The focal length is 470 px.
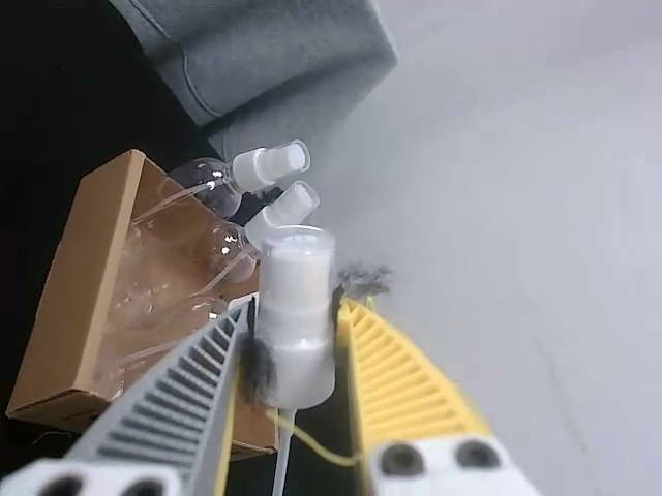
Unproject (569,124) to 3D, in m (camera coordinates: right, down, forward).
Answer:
(0.398, -0.192, 0.751)

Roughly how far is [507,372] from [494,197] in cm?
28.4

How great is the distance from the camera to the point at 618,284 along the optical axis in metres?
0.649

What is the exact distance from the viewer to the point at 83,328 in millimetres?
235

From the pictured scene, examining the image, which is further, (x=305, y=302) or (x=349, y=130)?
(x=349, y=130)

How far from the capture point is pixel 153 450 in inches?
3.16

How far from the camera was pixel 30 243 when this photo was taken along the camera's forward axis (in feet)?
0.940

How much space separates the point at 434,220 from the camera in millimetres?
845

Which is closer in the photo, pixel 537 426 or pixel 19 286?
pixel 19 286

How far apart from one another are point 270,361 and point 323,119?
0.665m

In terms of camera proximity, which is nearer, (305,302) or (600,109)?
(305,302)

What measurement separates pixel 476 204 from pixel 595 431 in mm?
380

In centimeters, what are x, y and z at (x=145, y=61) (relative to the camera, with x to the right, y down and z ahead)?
(-18.4, -19.6, 50.2)

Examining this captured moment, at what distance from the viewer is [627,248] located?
65.6 cm

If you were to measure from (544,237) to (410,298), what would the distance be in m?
0.242

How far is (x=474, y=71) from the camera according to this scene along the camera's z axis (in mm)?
854

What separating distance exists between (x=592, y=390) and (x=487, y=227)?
284mm

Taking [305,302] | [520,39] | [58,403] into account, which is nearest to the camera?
[305,302]

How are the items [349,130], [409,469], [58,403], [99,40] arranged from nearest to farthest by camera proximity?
[409,469] < [58,403] < [99,40] < [349,130]

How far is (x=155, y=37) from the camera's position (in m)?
0.553

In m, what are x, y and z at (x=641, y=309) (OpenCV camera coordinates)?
(0.426, 0.084, 0.621)

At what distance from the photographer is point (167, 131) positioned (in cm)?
48.2
